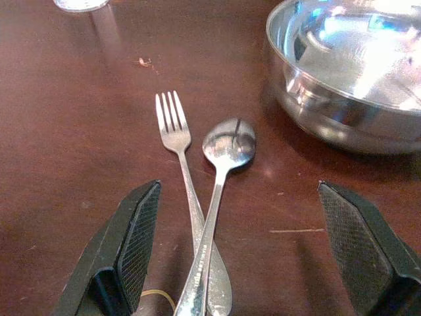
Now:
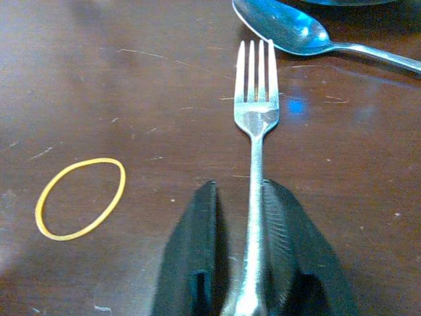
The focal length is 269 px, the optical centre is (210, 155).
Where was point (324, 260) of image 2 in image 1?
on the gripper
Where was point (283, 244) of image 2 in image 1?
on the gripper
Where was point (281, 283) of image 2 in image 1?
on the gripper
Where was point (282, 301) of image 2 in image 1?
on the gripper
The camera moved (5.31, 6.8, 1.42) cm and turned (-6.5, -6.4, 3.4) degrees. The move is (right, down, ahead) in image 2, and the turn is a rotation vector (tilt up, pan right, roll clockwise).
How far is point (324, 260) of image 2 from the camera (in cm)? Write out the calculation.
Match in image 1: it moves with the camera, so can't triangulate
Depth by eye ≈ 6.9 cm
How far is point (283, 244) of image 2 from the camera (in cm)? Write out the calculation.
Match in image 1: it moves with the camera, so can't triangulate
Depth by eye ≈ 7.8 cm
